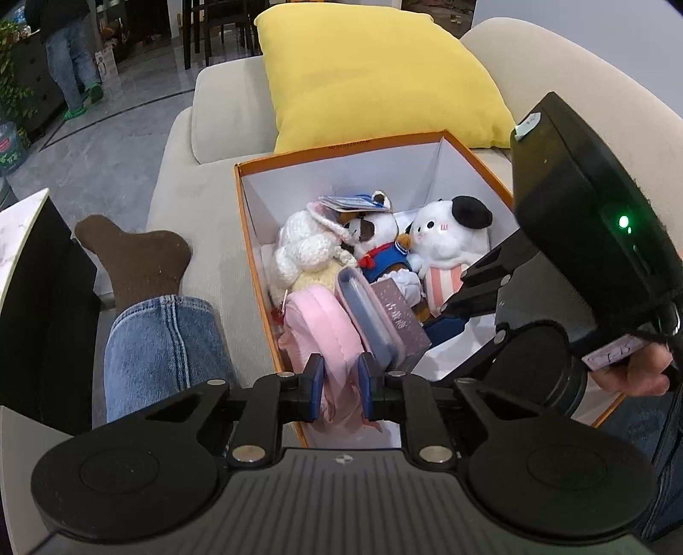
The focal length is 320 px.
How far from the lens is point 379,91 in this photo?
0.374 metres

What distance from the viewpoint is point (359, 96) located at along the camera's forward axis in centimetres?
36.9

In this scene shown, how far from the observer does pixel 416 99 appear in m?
0.386

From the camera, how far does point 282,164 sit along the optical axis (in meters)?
0.277

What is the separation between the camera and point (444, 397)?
3.54 inches

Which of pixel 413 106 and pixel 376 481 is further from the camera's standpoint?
pixel 413 106

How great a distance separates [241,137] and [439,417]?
0.521m

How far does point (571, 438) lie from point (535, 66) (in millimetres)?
616

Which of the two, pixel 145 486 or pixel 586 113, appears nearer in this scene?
pixel 145 486

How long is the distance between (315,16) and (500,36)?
14.74 inches

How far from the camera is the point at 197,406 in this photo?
0.083 m

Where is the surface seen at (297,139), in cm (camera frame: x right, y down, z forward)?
(-5.9, -18.6, 37.5)

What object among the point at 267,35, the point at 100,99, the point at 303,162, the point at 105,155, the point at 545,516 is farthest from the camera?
the point at 100,99

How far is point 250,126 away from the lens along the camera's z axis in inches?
18.50

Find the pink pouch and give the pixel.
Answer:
[318,329]

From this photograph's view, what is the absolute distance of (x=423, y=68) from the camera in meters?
0.397

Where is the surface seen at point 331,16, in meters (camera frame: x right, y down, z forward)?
(-0.019, -0.435, 0.379)

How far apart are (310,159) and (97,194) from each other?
1272 mm
